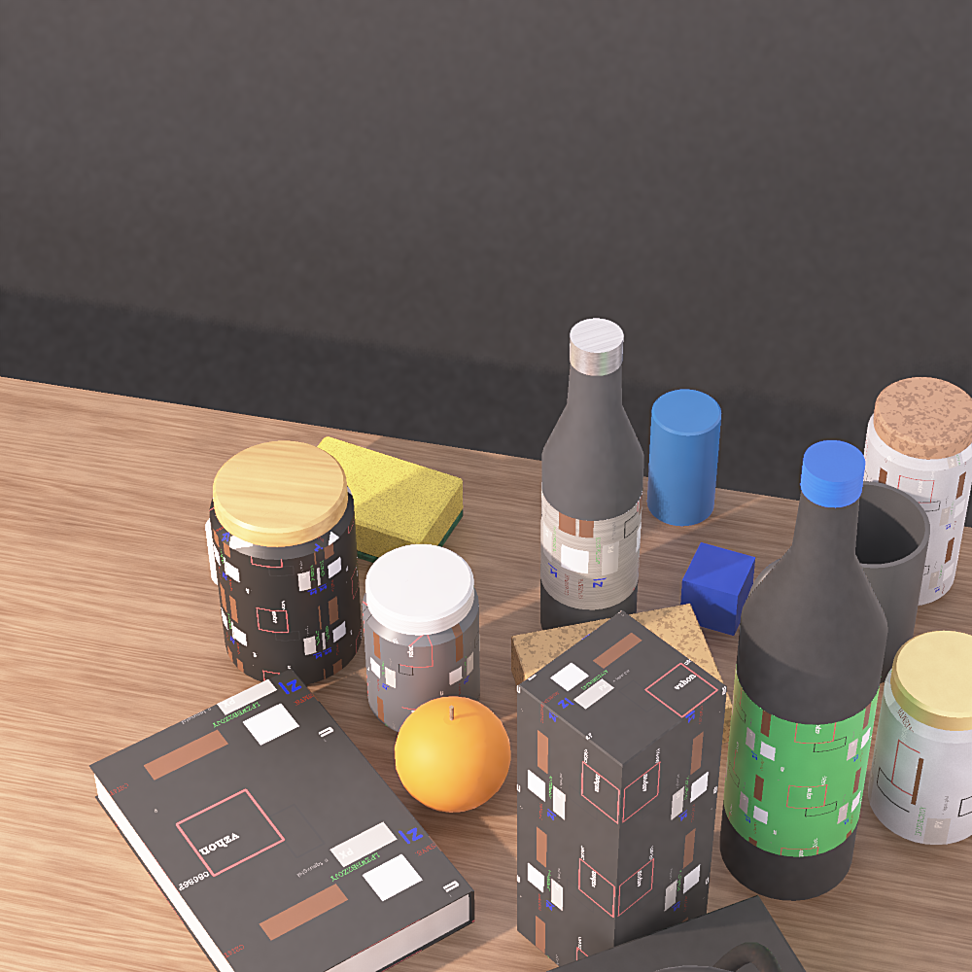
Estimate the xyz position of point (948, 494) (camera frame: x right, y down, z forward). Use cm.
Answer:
(27.7, 0.5, 144.0)

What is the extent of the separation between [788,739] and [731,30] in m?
0.66

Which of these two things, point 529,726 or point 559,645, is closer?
point 529,726

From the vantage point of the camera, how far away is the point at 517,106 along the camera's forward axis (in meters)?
1.81

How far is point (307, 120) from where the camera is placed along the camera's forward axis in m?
1.87

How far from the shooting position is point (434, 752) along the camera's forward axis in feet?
4.44

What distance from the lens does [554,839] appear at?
124.4 cm

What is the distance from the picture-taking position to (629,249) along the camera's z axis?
6.176 ft

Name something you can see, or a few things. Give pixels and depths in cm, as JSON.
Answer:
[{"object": "cylinder", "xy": [683, 457], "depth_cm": 152.0}, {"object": "bottle", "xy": [805, 696], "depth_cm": 122.9}]

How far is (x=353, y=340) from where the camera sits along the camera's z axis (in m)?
2.02

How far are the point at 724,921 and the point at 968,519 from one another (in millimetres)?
808

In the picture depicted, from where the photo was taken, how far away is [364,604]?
139.7cm

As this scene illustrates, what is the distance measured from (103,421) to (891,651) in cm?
56.1

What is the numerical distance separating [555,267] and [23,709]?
646 mm

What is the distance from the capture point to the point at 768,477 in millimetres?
2012

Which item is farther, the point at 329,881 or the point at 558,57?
the point at 558,57

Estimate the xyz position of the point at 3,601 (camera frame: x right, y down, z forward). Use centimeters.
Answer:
(-30.5, 7.3, 152.0)

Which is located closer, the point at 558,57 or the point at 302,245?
the point at 558,57
